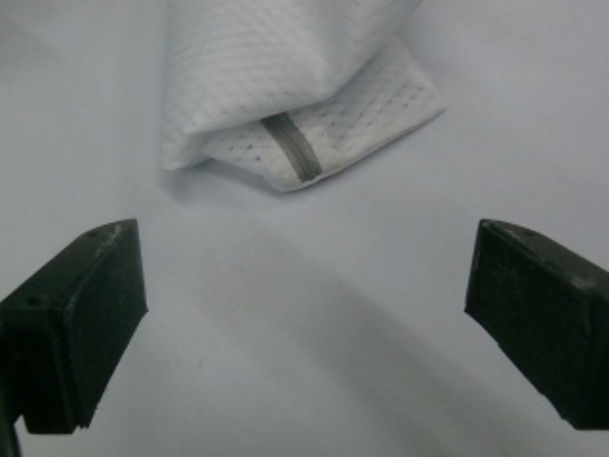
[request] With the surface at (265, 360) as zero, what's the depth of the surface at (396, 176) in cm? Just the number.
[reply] 3.4
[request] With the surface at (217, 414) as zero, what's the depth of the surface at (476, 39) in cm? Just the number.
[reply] 8.1
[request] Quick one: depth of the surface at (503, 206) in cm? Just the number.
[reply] 16.3
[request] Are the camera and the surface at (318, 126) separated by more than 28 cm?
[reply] no
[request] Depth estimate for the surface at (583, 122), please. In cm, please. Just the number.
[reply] 18.1
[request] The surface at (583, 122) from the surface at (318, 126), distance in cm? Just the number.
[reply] 11.3
